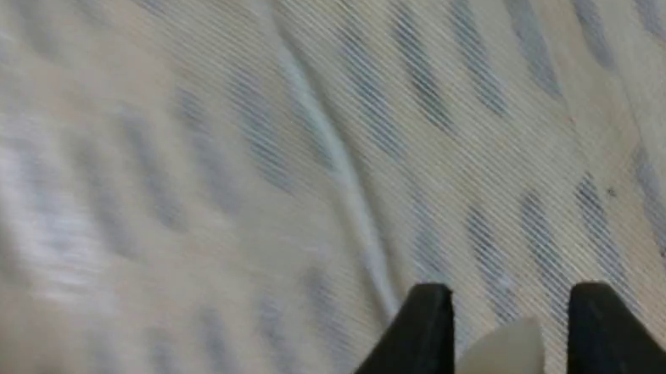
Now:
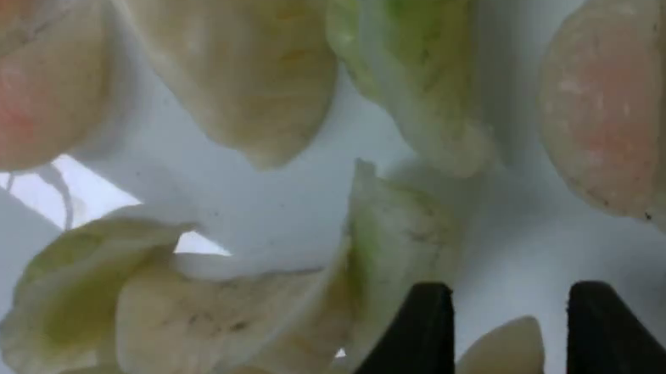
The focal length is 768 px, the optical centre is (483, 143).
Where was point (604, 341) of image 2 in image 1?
on the gripper
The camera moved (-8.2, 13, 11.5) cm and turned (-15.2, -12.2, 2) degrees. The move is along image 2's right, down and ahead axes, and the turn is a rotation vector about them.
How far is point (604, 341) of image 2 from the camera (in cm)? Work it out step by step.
In image 1: it moves with the camera, so can't triangulate
Depth ~ 9.5 cm
